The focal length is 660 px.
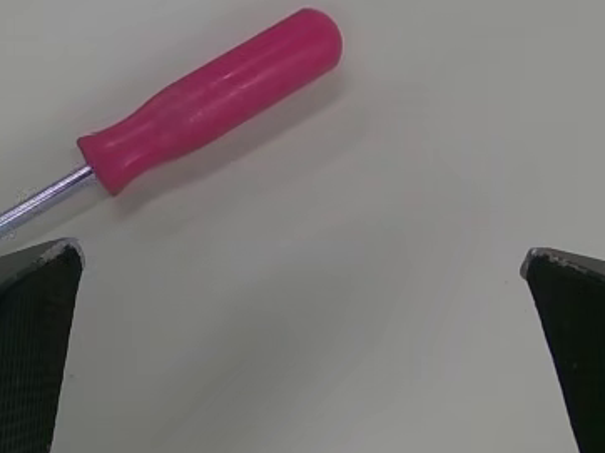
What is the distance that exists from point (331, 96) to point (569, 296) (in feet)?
0.42

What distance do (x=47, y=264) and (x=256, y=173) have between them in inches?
4.61

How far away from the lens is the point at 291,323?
190 mm

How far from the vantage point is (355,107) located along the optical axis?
20.8cm

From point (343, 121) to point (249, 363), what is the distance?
0.08 metres

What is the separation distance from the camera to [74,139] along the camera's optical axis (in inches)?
7.42

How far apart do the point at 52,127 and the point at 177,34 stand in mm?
48

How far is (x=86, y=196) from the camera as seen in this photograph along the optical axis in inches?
7.32

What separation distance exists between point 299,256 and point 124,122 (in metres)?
0.06

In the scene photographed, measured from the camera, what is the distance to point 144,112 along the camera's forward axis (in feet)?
0.59

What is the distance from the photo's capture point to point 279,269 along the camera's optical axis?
0.19 m

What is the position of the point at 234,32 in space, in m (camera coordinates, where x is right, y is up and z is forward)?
(-0.021, 0.061, 0.204)

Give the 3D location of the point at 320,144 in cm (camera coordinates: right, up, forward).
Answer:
(0.5, 2.5, 20.4)

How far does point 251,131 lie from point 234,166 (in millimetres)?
12

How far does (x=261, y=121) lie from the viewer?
7.90 inches

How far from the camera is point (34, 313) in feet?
0.26

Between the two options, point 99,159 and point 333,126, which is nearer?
point 99,159

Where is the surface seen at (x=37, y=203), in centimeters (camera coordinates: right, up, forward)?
(-7.5, 0.7, 18.0)

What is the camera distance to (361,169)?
0.672 ft
